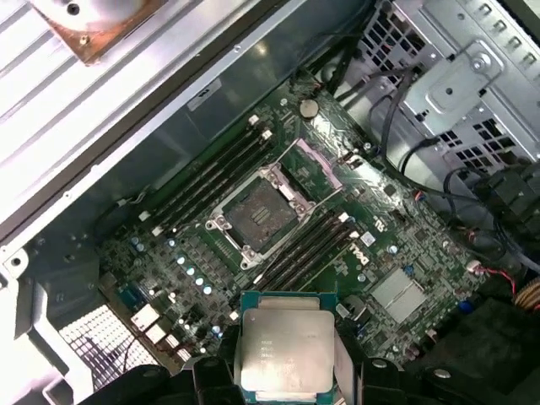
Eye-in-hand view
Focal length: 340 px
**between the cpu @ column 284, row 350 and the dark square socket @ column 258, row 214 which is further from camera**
dark square socket

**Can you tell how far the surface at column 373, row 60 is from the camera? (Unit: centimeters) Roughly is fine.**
37

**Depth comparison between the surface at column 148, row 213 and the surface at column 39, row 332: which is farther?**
surface at column 148, row 213

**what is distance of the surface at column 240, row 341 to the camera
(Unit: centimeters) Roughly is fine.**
15

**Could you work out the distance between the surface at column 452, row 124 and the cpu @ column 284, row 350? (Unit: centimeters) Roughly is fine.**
24

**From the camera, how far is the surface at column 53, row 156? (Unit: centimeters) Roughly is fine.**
37

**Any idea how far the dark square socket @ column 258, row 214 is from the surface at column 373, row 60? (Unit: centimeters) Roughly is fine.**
21

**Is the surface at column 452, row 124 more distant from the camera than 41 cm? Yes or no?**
No

